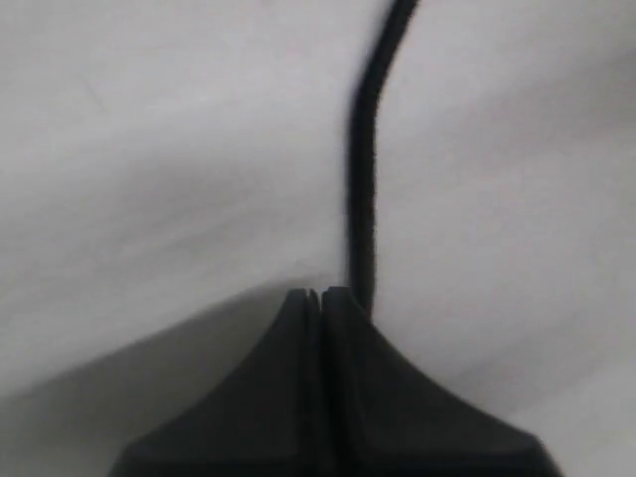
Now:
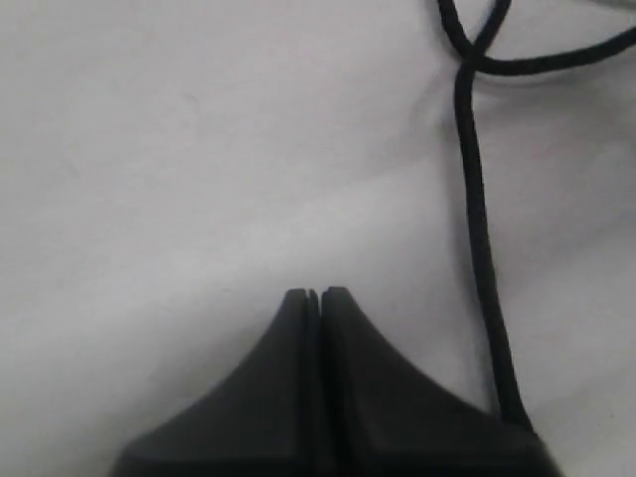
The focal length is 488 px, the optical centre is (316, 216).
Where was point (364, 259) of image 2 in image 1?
[471, 236]
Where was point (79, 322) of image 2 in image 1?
[122, 318]
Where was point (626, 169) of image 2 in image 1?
out of view
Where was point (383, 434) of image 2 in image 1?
on the gripper
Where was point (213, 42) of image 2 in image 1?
out of view
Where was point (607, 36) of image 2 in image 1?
out of view
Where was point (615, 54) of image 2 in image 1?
out of view
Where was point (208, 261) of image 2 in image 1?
[282, 239]
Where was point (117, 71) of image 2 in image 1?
out of view
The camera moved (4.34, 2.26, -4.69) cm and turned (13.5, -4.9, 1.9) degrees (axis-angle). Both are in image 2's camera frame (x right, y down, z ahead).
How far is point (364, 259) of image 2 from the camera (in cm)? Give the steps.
Same point in image 1: (471, 236)
Lens distortion: small
Without the rotation = (471, 236) rotated by (-13.5, 4.9, -1.9) degrees = (528, 351)
Disparity in x = 528 - 364 = 164 px
Pixels from centre = 528 - 316 = 212 px
Depth = (focal length * move right - pixels from centre * move ahead) / disparity = (488 * 4.34 - 212 * (-4.69)) / 164 = (2117.92 - (-994.28)) / 164 = 3112.2 / 164 = 19.0 cm
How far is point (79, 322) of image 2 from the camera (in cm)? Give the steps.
Same point in image 1: (122, 318)
Lens distortion: small
Without the rotation = (122, 318) rotated by (-13.5, 4.9, -1.9) degrees = (161, 448)
Disparity in y = 448 - 322 = 126 px
Pixels from centre = 448 - 216 = 232 px
Depth = (focal length * move down - pixels from centre * move ahead) / disparity = (488 * 2.26 - 232 * (-4.69)) / 126 = (1102.88 - (-1088.08)) / 126 = 2190.96 / 126 = 17.4 cm
